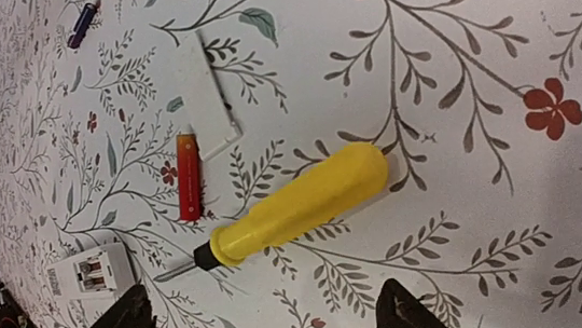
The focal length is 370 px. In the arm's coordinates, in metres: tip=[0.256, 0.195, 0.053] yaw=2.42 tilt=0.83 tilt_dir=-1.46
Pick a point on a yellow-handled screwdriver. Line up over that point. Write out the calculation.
Yellow-handled screwdriver: pixel (351, 175)
Spot straight below the gripper: (342, 258)
Offset right in the image ≈ 0.011 m
Offset up in the image ≈ 0.034 m
Image right, in the arm's axes = (cos(yaw), sin(yaw)) = (cos(2.42), sin(2.42)) = (-0.751, 0.661)
Image up, in the arm's axes = (-sin(yaw), cos(yaw)) = (-0.661, -0.751)
Move = offset right * image right + offset up * image up = 0.011 * (-0.751, 0.661) + 0.034 * (-0.661, -0.751) = (-0.031, -0.018) m
Goal = tip + move = (0.256, 0.195) + (-0.031, -0.018) = (0.225, 0.177) m
Distance to move = sqrt((-0.031)^2 + (-0.018)^2) = 0.036 m
Lined up before the move (within 0.02 m)? 0.036 >= 0.02, so no
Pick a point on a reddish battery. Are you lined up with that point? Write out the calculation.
Reddish battery: pixel (186, 147)
Spot straight below the gripper: (342, 258)
Offset right in the image ≈ -0.077 m
Offset up in the image ≈ 0.044 m
Image right, in the arm's axes = (cos(yaw), sin(yaw)) = (cos(2.42), sin(2.42)) = (-0.751, 0.661)
Image up, in the arm's axes = (-sin(yaw), cos(yaw)) = (-0.661, -0.751)
Move = offset right * image right + offset up * image up = -0.077 * (-0.751, 0.661) + 0.044 * (-0.661, -0.751) = (0.029, -0.084) m
Goal = tip + move = (0.256, 0.195) + (0.029, -0.084) = (0.285, 0.111) m
Distance to move = sqrt(0.029^2 + (-0.084)^2) = 0.089 m
Lined up (within 0.02 m)? 0.089 >= 0.02, so no
